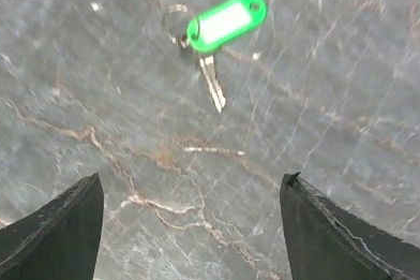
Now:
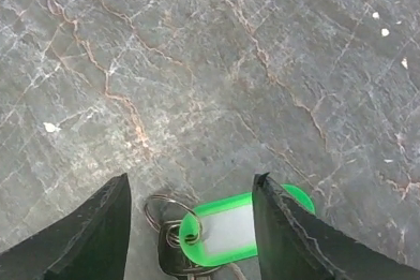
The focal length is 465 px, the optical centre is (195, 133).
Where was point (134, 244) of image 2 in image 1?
[162, 55]
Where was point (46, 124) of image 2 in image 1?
[93, 6]
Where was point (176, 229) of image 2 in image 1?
[186, 38]
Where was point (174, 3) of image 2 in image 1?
out of view
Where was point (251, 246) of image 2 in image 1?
[232, 34]
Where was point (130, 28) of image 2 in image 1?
out of view
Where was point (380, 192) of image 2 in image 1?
out of view
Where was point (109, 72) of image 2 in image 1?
out of view
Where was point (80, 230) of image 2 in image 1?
on the gripper
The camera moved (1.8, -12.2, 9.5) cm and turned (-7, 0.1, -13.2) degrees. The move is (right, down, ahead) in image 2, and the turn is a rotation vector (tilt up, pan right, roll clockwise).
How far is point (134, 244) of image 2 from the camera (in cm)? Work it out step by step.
Same point in image 1: (162, 55)
Lens distortion: small
Corrected for the turn = (162, 55) rotated by (7, -0.1, 13.2) degrees = (186, -10)
Disparity in y = -10 - 244 = -254 px
Pixels from centre = -10 - 133 = -143 px
Depth = (focal length · move down - pixels from centre · move ahead) / disparity = (465 · (-12.2) - (-143) · 9.5) / (-254) = (-5673 - (-1358.5)) / (-254) = -4314.5 / (-254) = 17.0 cm
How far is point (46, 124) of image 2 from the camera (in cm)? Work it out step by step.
Same point in image 1: (93, 6)
Lens distortion: small
Corrected for the turn = (93, 6) rotated by (7, -0.1, 13.2) degrees = (127, -78)
Disparity in y = -78 - 124 = -202 px
Pixels from centre = -78 - 133 = -211 px
Depth = (focal length · move down - pixels from centre · move ahead) / disparity = (465 · (-12.2) - (-211) · 9.5) / (-202) = (-5673 - (-2004.5)) / (-202) = -3668.5 / (-202) = 18.2 cm
